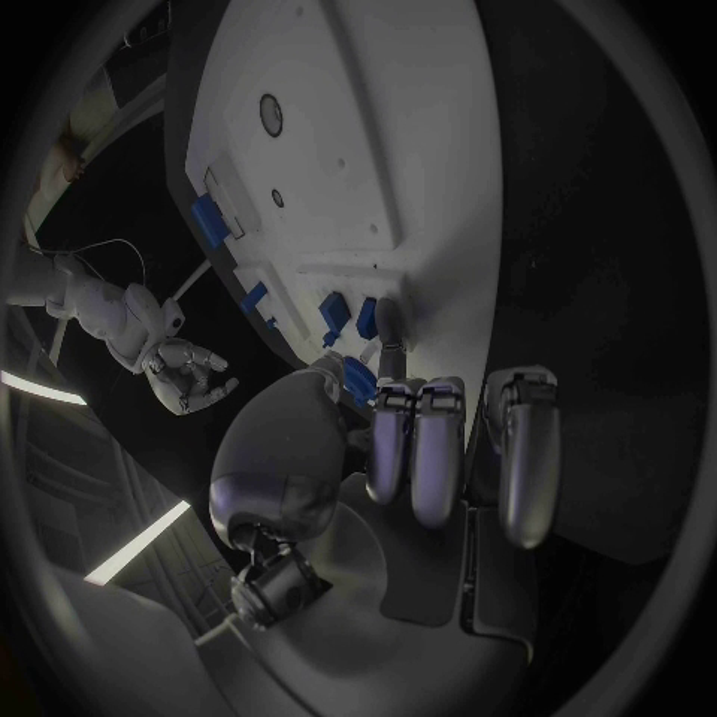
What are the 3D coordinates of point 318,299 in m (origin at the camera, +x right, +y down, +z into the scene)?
(-0.041, -0.046, 0.190)

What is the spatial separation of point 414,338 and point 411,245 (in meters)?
0.06

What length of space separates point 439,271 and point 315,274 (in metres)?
0.10

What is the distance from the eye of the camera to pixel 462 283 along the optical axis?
97mm

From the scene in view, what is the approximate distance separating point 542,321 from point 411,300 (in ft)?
0.26

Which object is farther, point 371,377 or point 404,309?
point 371,377

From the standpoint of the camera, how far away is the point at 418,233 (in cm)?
9.5

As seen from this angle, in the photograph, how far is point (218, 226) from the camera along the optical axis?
0.714 ft

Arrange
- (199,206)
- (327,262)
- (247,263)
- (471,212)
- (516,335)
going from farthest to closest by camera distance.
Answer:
(247,263) → (199,206) → (327,262) → (516,335) → (471,212)

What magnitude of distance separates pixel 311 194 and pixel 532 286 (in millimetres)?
127

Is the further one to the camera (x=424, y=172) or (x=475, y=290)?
(x=475, y=290)

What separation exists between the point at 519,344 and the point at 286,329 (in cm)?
30.7

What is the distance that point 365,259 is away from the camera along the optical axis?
0.427 feet

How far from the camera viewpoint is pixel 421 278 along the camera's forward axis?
11.2 centimetres

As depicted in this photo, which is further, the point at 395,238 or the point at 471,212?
the point at 395,238

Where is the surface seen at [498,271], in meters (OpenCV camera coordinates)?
(0.064, -0.033, 0.080)

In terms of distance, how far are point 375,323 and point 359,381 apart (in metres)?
0.12

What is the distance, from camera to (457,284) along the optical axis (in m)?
0.10

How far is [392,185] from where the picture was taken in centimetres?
8.5

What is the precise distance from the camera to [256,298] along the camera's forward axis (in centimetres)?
24.4

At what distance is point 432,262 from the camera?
10.1cm

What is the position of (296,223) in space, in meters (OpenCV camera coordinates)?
(-0.049, -0.081, 0.134)

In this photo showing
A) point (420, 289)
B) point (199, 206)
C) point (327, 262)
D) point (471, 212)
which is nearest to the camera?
point (471, 212)
